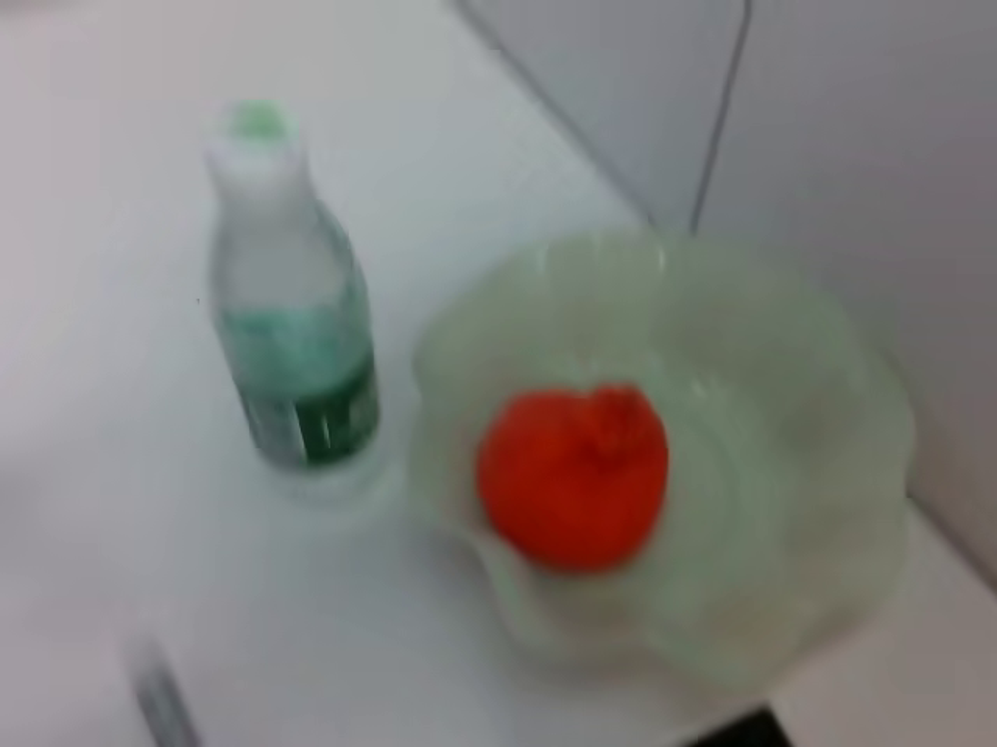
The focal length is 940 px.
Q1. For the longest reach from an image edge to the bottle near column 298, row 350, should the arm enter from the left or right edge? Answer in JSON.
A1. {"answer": "right"}

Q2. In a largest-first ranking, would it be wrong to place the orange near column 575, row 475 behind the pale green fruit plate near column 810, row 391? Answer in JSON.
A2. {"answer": "no"}

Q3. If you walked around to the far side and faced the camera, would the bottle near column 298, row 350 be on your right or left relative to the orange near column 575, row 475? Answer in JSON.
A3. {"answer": "right"}

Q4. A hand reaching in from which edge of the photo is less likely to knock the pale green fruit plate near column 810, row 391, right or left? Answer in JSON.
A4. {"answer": "left"}

